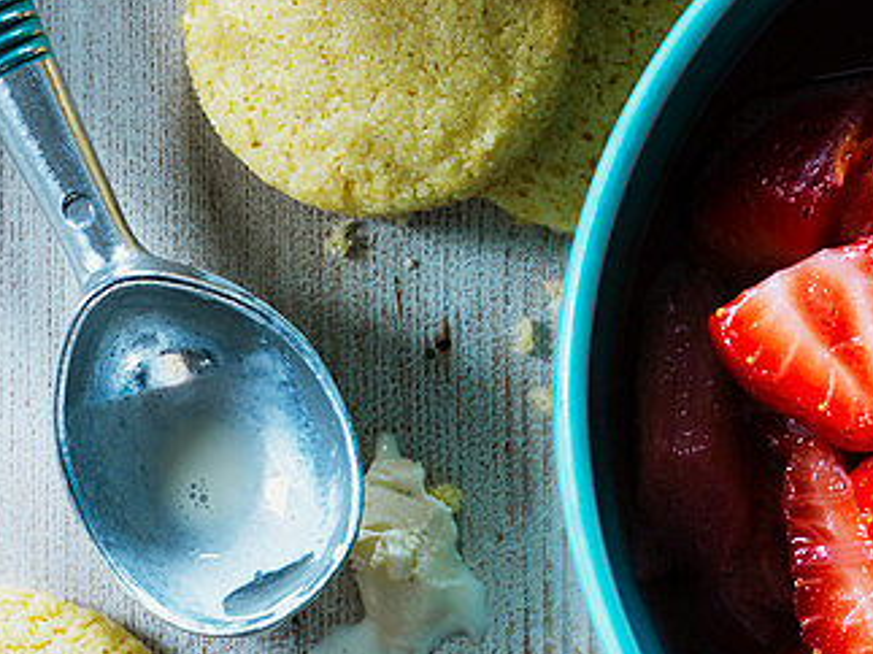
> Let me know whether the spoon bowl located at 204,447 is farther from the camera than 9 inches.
Yes
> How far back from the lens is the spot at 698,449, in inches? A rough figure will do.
17 inches
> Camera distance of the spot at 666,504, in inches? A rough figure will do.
18 inches
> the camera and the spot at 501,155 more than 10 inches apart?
Yes
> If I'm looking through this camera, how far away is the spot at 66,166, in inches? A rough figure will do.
19 inches
